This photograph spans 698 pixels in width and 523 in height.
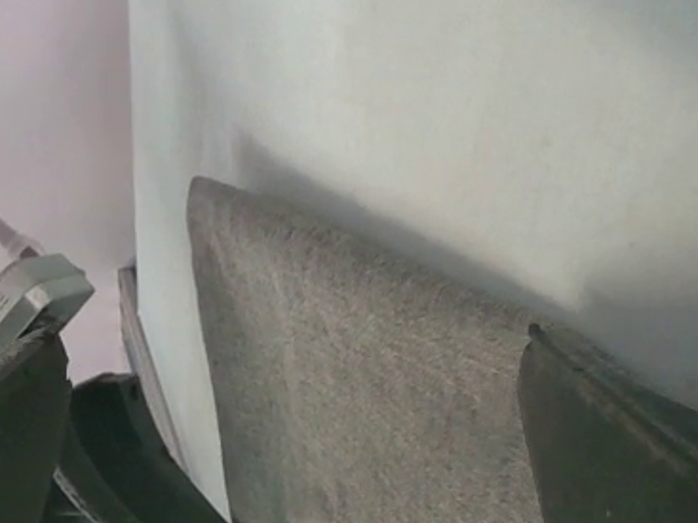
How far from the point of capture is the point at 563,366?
0.411ft

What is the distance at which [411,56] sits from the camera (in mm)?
186

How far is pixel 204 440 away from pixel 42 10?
32.6 centimetres

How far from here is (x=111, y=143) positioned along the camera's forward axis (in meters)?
0.66

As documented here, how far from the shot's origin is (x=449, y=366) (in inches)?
7.09

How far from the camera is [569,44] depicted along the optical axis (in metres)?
0.14

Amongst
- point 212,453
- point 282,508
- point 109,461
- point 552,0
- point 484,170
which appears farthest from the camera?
point 212,453

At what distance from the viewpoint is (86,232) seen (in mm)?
703

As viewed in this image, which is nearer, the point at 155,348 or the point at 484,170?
the point at 484,170

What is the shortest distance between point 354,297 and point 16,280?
172mm

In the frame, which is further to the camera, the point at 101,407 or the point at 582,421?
the point at 101,407

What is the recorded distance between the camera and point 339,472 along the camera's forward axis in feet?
0.83

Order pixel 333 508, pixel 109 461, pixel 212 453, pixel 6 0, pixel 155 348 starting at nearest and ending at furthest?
1. pixel 333 508
2. pixel 109 461
3. pixel 212 453
4. pixel 6 0
5. pixel 155 348

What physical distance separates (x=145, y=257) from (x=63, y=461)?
29.5 centimetres

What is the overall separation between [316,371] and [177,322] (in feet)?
0.94

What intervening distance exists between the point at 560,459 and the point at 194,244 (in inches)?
7.69

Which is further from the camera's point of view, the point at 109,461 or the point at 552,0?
the point at 109,461

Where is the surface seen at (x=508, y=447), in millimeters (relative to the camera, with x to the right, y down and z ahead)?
(32, 37, 167)

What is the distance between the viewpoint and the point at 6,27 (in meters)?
0.57

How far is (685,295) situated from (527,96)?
0.05 metres

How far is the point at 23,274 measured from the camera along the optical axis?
0.32 m

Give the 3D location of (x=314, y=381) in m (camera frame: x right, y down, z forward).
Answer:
(-0.011, 0.036, 0.246)

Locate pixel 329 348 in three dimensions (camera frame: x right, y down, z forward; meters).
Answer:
(-0.006, 0.024, 0.230)
